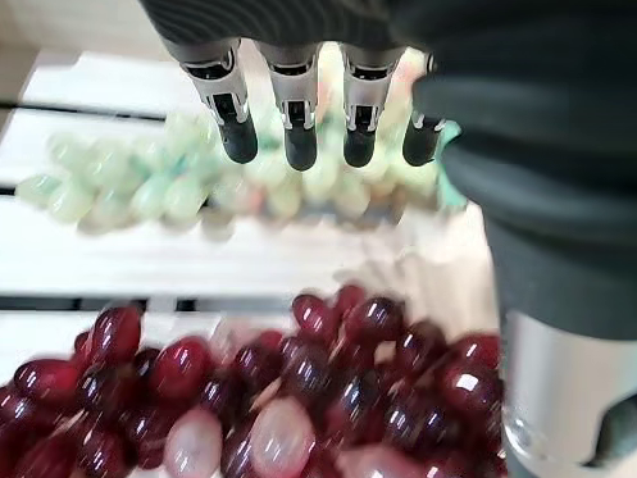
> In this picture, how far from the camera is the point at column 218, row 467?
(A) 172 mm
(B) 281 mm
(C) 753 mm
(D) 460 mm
(A) 172 mm
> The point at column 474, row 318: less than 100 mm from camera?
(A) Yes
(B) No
(B) No
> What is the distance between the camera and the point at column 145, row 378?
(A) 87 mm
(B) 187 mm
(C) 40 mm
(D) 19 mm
(B) 187 mm
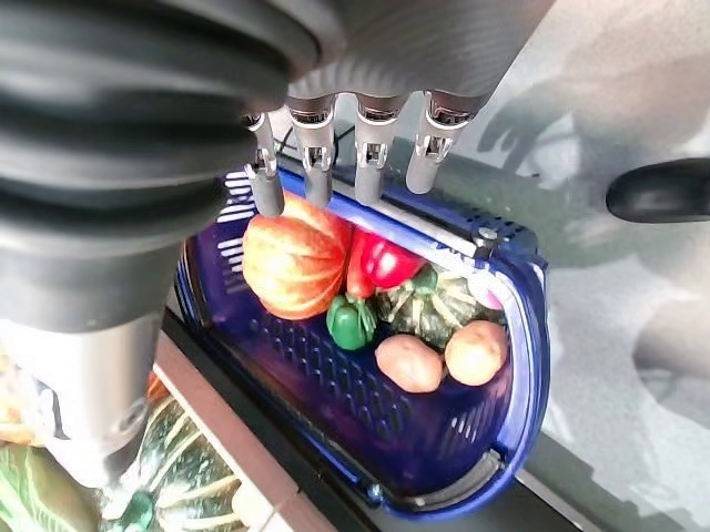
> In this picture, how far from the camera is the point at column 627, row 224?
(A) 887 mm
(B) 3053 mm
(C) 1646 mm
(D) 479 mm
(D) 479 mm
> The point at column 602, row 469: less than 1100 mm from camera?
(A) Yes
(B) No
(A) Yes
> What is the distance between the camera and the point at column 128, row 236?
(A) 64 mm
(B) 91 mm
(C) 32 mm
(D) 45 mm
(D) 45 mm
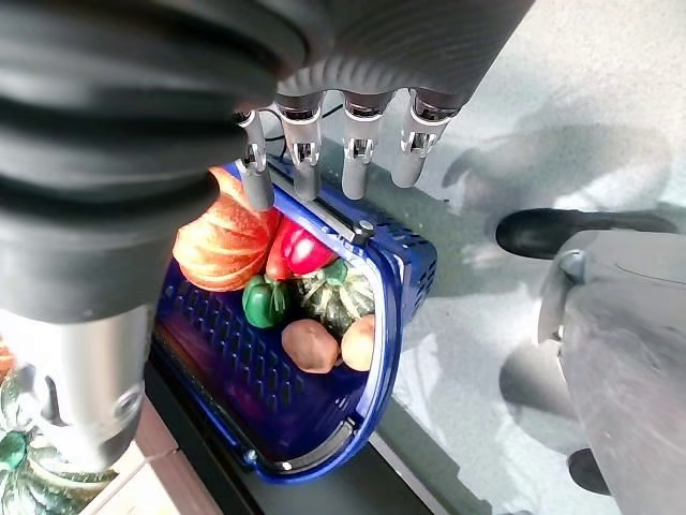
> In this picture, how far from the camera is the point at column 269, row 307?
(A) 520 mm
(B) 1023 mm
(A) 520 mm
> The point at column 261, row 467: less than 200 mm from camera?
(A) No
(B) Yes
(A) No
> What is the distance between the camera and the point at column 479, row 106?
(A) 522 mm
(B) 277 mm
(A) 522 mm
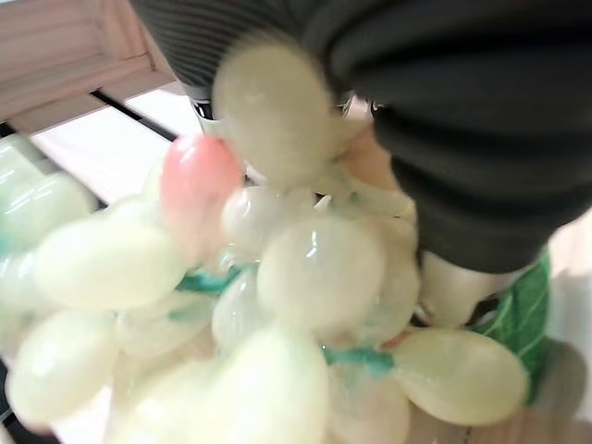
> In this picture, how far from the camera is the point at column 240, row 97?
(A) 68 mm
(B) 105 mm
(A) 68 mm
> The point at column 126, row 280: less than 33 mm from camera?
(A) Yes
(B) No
(B) No
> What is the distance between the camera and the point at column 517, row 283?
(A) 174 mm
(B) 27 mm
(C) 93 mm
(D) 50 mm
(C) 93 mm
